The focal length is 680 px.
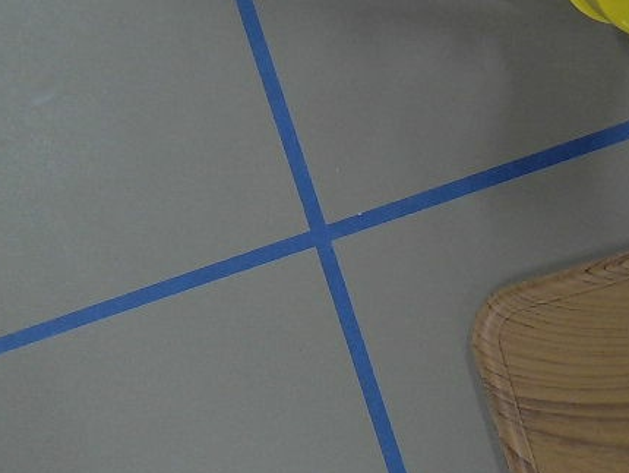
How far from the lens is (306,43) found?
16.55 inches

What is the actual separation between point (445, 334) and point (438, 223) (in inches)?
2.59

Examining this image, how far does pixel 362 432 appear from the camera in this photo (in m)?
0.400

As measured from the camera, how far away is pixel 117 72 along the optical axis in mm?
442

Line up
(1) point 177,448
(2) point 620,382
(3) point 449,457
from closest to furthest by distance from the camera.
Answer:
(2) point 620,382
(3) point 449,457
(1) point 177,448

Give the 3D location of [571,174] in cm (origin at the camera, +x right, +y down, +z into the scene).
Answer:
(14.8, -3.6, 38.6)

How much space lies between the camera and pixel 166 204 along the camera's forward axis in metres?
0.431

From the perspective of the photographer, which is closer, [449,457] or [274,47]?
[449,457]

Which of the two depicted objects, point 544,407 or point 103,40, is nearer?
point 544,407

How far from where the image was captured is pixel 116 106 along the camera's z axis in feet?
1.447

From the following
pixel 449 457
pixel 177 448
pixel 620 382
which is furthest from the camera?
pixel 177 448

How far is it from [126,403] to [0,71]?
230mm

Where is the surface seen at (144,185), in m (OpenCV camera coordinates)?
(-0.106, -0.032, 0.435)

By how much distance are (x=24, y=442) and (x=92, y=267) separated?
0.121 m

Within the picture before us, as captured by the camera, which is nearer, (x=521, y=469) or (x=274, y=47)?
(x=521, y=469)

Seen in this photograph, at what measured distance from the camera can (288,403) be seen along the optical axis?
0.409 metres

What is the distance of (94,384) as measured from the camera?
17.06 inches

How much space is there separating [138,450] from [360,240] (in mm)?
190

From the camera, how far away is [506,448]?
37.1 cm

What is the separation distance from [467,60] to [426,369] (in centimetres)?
18.4

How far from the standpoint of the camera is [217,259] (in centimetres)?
42.3

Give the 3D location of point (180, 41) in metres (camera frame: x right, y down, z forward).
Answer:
(-0.083, -0.121, 0.436)

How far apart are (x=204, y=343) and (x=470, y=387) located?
16.4 cm
